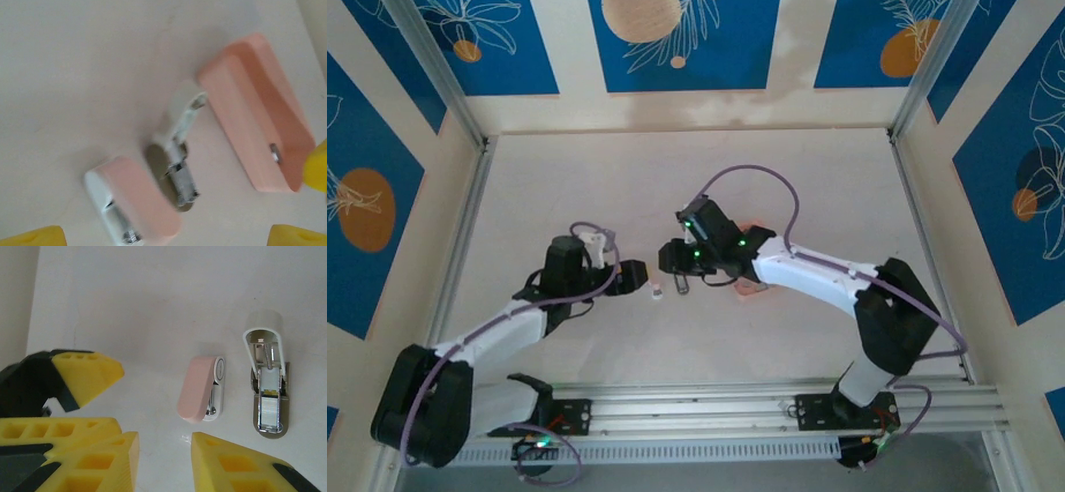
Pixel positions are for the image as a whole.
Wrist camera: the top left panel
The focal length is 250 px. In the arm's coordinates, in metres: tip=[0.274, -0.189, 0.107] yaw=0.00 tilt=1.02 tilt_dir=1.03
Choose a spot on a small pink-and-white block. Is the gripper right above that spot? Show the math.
Small pink-and-white block: pixel (133, 202)
Where the gripper would land: (74, 240)
Offset right in the image ≈ 0.021 m
Offset up in the image ≈ 0.022 m
Image right, in the arm's axes = (cos(yaw), sin(yaw)) = (cos(0.00), sin(0.00)) = (1.000, 0.000)
Image up, in the arm's axes = (-sin(yaw), cos(yaw)) = (0.000, 1.000)
Move = offset right × image right + offset up × image up = 0.021 × (1.000, 0.000) + 0.022 × (0.000, 1.000) = (0.021, 0.022) m
Goal = tip + move = (0.274, -0.189) + (0.021, 0.022) = (0.295, -0.167) m
Distance to move = √(0.021² + 0.022²) = 0.030 m
Lined up (within 0.02 m)? 0.030 ≥ 0.02, so no
